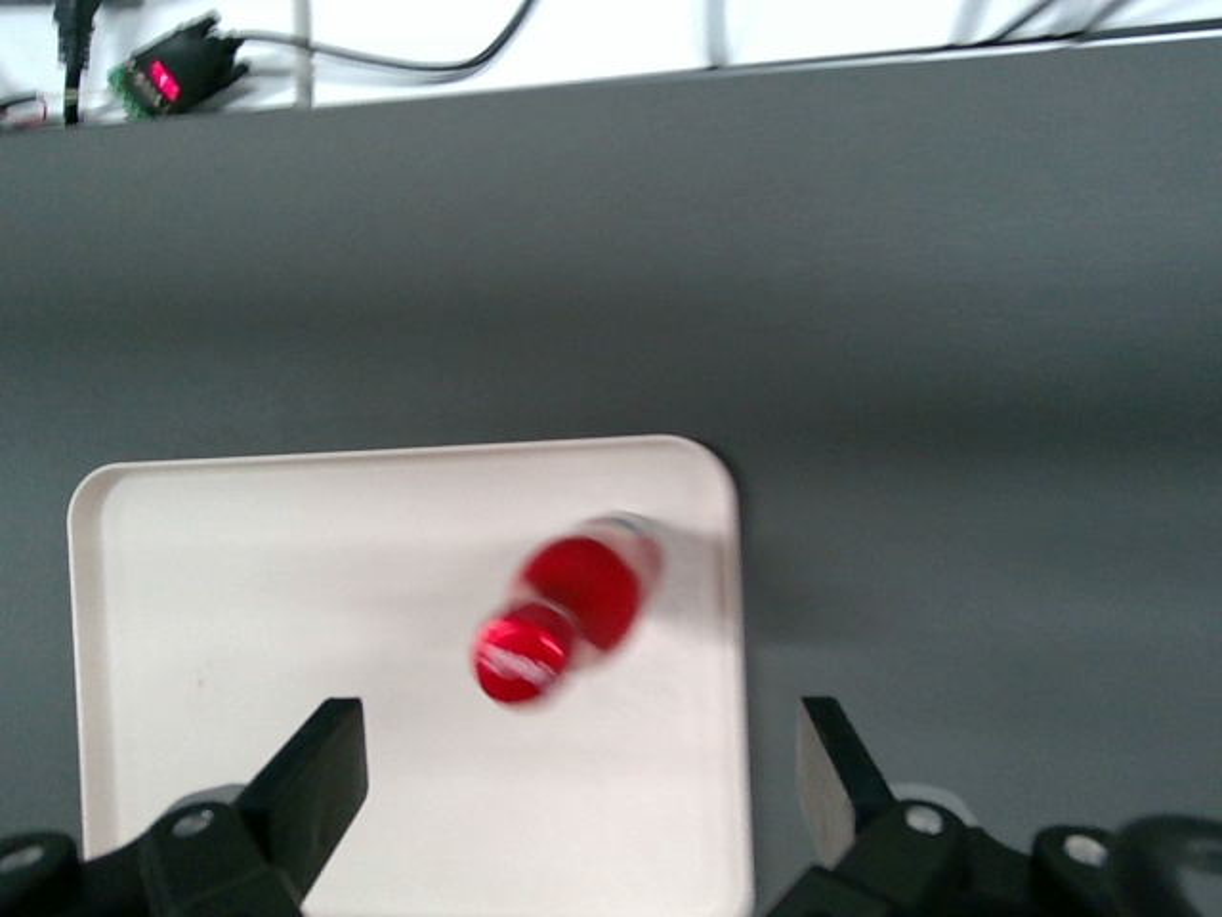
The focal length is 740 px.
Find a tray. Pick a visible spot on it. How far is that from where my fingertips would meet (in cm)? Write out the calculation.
Where the fingertips would meet: pixel (573, 712), depth ≈ 15.5 cm
Tray: pixel (251, 612), depth ≈ 41.3 cm
Forward = object depth - fingertip depth = 41.3 - 15.5 = 25.8 cm
Right of the fingertips ≈ -19.8 cm
Down from the fingertips ≈ 3.3 cm
Distance = √(forward² + right² + down²) = √(25.8² + (-19.8)² + 3.3²) = 32.7 cm
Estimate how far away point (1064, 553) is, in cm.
36.3
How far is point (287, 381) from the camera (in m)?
0.408
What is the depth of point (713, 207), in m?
0.382
